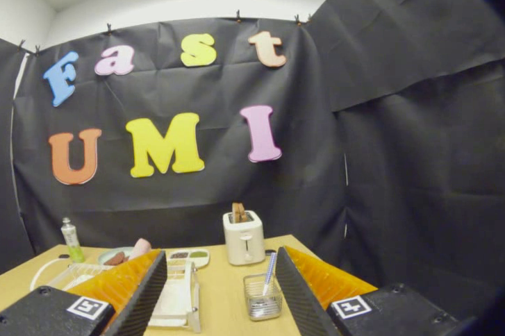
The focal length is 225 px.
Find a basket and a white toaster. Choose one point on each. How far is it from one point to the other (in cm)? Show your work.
Basket: at (262, 298), depth: about 37.3 cm
White toaster: at (244, 237), depth: about 66.0 cm
Gap across the image: about 5.4 cm
Depth gap = 66.0 - 37.3 = 28.7 cm
Distance = sqrt(gap across the image^2 + depth gap^2) = sqrt(5.4^2 + 28.7^2) = 29.2 cm
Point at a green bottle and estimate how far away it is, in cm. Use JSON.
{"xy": [72, 240], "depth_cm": 65.2}
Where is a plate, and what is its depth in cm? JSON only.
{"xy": [106, 257], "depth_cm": 71.1}
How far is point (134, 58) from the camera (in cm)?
98.8
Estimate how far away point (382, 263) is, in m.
0.717
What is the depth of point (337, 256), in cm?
103.5
